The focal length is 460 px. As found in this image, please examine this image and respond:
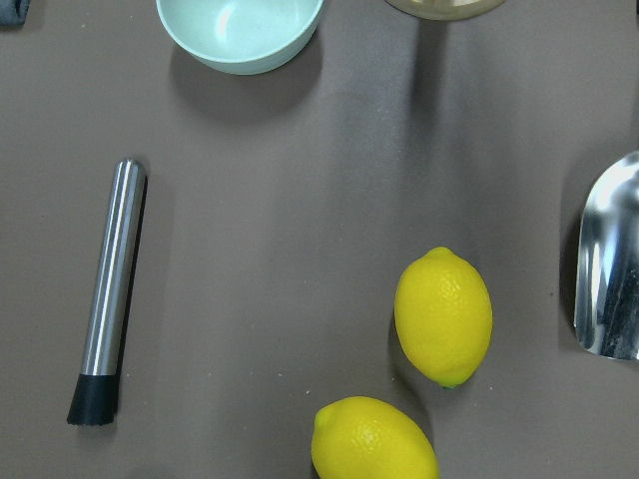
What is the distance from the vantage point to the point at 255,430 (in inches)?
13.66

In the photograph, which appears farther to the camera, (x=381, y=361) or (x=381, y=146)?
(x=381, y=146)

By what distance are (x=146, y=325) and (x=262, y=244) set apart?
0.369 feet

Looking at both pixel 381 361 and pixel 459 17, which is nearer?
pixel 381 361

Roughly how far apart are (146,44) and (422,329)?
347 mm

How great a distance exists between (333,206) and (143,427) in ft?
0.744

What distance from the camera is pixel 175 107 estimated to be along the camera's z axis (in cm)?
40.4

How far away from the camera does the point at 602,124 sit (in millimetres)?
366

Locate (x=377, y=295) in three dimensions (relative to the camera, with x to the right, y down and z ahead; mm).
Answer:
(44, 45, 357)

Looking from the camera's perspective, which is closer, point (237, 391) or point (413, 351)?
point (413, 351)

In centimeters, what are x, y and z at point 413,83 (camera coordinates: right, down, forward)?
(7.8, -13.0, 38.7)

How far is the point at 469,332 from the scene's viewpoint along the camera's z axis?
288 mm

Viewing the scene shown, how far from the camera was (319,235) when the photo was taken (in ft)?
1.215

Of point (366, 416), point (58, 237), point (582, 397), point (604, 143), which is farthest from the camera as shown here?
point (58, 237)

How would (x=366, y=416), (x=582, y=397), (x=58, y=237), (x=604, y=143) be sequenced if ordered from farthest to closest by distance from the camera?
1. (x=58, y=237)
2. (x=604, y=143)
3. (x=582, y=397)
4. (x=366, y=416)

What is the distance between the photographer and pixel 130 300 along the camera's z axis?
1.229 ft

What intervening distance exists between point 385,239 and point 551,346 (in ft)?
0.474

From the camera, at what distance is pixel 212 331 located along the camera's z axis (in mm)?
364

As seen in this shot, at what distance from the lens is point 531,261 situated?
35.1cm

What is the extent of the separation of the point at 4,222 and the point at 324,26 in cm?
32.6

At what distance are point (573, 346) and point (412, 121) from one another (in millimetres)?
212

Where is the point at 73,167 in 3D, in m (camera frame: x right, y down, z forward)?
(-0.215, -0.062, 0.402)

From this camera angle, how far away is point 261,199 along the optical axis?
14.97 inches
